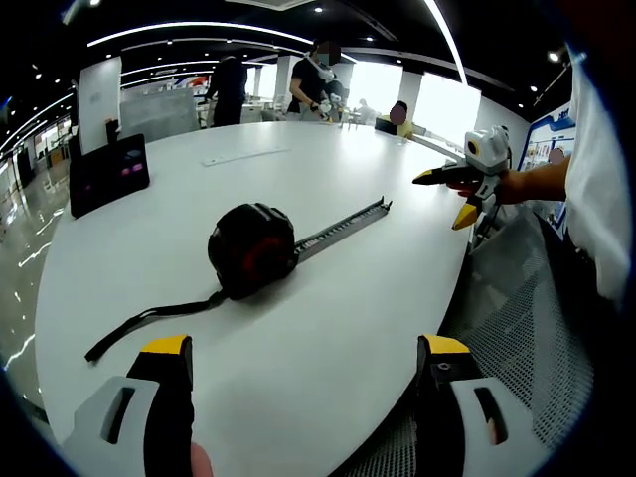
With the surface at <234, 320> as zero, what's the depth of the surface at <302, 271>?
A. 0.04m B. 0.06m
B. 0.06m
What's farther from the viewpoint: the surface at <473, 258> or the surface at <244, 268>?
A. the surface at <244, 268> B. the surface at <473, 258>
B. the surface at <473, 258>
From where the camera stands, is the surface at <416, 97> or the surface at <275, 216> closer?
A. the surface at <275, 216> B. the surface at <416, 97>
A. the surface at <275, 216>
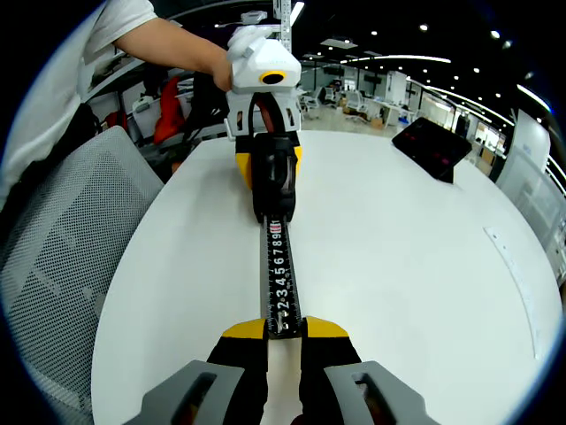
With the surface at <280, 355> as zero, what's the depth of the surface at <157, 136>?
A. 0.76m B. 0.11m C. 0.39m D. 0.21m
A. 0.76m
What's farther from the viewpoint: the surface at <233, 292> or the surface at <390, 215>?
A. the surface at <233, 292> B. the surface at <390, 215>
B. the surface at <390, 215>
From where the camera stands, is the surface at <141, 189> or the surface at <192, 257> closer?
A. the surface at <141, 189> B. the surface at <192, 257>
B. the surface at <192, 257>
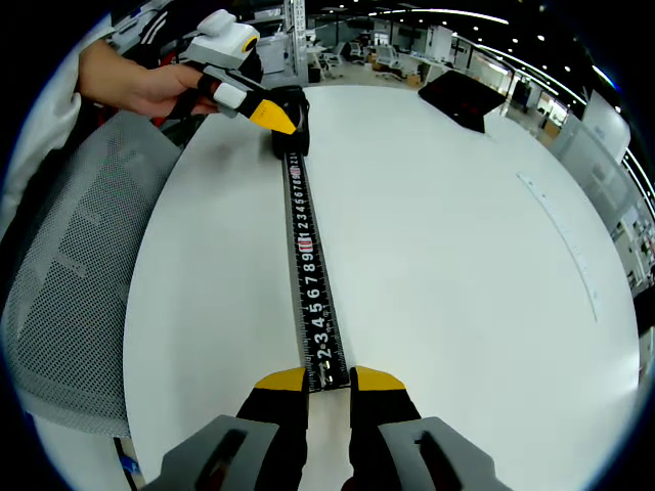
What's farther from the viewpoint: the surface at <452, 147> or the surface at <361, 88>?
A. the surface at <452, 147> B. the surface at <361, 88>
B. the surface at <361, 88>
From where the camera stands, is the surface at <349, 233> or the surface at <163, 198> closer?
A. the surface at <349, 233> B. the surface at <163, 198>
A. the surface at <349, 233>
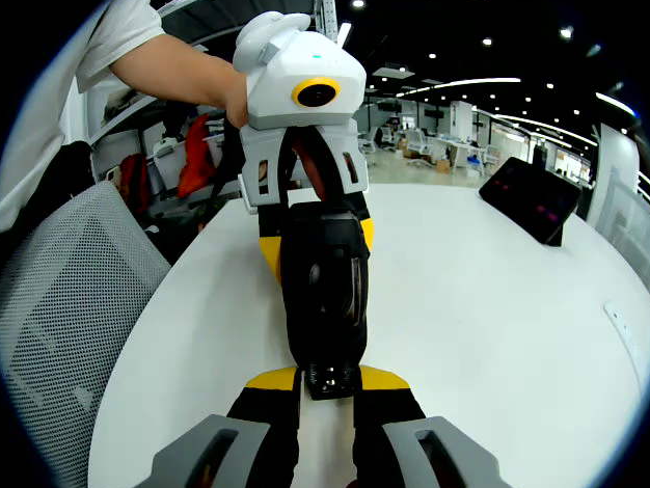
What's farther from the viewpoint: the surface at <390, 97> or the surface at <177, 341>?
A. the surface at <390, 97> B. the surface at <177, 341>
A. the surface at <390, 97>
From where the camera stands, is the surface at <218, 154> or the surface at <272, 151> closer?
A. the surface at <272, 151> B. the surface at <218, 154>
A. the surface at <272, 151>
